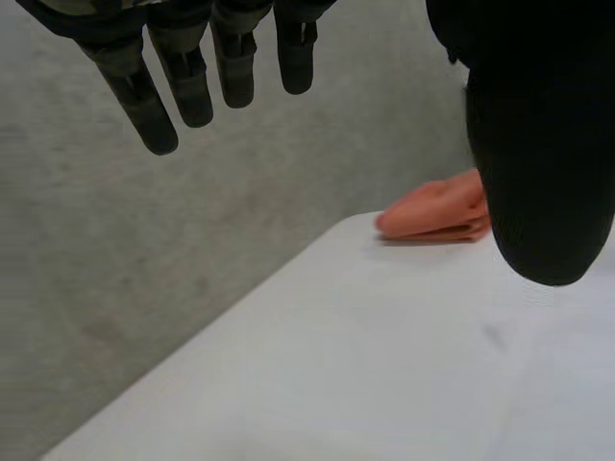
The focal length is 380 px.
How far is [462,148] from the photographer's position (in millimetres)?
1571

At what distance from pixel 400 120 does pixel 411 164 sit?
0.15m

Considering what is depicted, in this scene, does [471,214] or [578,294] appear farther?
[471,214]

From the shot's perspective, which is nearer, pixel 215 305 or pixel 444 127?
pixel 215 305

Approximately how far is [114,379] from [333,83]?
0.86 meters

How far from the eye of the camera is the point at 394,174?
119.8cm

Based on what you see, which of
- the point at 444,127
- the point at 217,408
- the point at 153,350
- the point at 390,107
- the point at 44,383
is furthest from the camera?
the point at 444,127

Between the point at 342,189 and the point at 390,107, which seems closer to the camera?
the point at 342,189

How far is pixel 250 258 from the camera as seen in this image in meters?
0.80

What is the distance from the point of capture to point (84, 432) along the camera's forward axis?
53.3 cm

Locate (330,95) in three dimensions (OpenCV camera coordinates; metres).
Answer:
(0.058, -0.371, 1.009)

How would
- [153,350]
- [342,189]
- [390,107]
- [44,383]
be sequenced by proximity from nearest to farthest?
1. [44,383]
2. [153,350]
3. [342,189]
4. [390,107]

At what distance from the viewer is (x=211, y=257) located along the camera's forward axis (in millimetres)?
735

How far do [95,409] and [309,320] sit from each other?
0.36 m

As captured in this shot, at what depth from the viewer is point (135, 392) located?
0.58 meters

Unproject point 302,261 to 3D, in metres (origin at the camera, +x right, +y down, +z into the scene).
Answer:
(-0.013, 0.060, 0.811)

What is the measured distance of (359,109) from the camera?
1.10m

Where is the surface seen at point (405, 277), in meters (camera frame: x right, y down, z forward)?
(0.143, 0.064, 0.558)

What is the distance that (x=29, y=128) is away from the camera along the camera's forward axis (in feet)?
1.79

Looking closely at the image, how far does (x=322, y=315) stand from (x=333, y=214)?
466 mm

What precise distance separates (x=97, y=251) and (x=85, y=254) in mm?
19

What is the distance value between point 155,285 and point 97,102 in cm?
31.8

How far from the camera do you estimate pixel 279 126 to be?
0.88m
